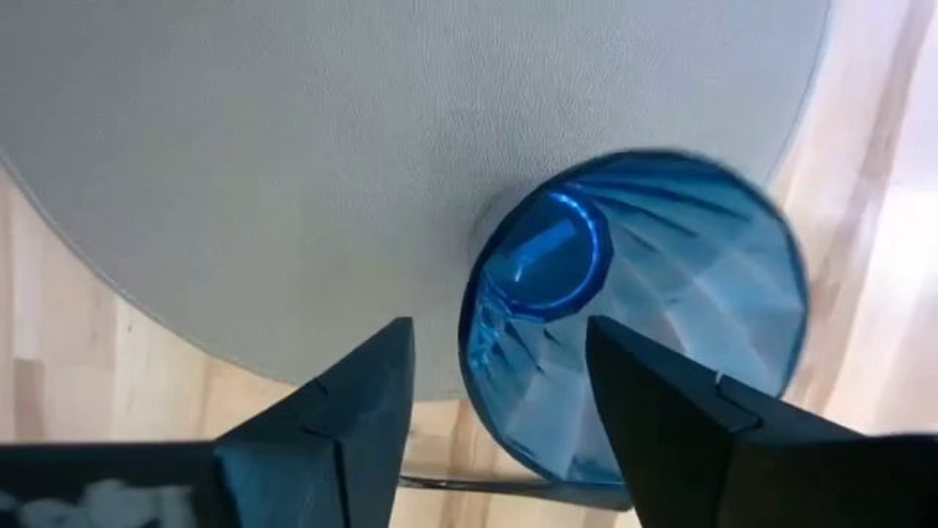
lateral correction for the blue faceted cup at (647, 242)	58 mm right
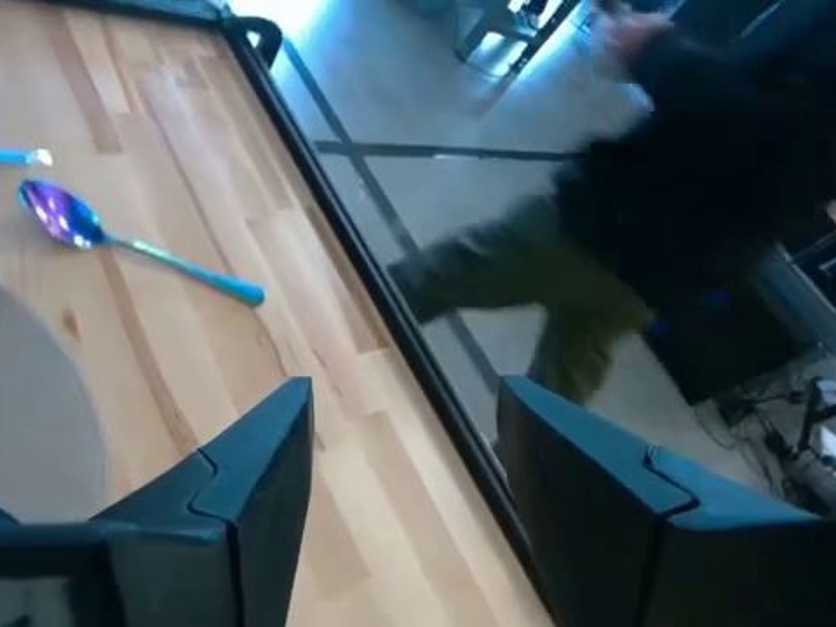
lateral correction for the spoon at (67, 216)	236 mm left
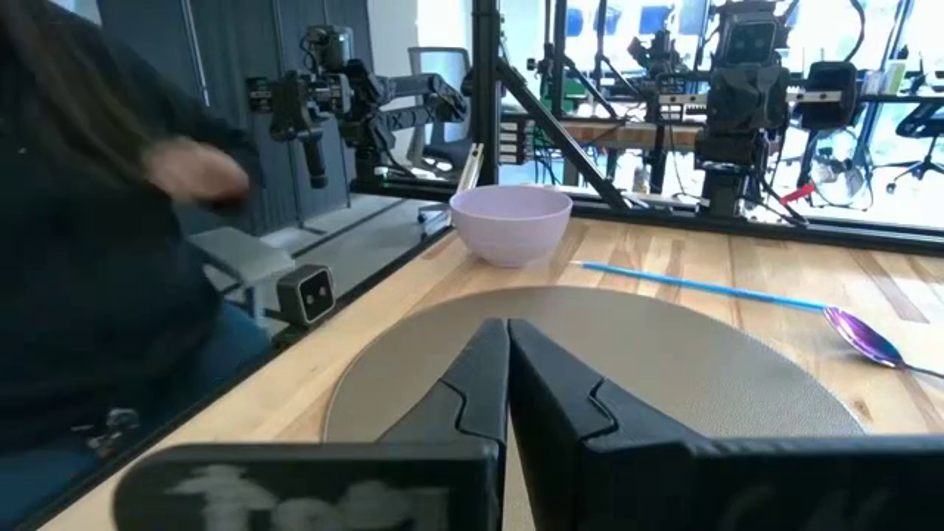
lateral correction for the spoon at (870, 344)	325 mm right
